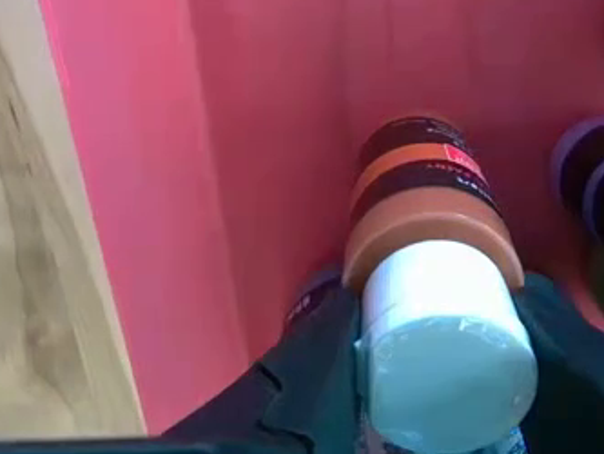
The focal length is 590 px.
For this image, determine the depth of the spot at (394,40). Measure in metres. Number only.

0.172

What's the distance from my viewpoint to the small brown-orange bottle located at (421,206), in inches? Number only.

4.1

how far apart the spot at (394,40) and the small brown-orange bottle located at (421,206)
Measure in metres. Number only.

0.086

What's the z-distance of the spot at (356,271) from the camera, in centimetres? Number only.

10.4

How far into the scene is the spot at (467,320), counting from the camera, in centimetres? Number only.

7.9

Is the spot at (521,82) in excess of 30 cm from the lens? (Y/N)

N

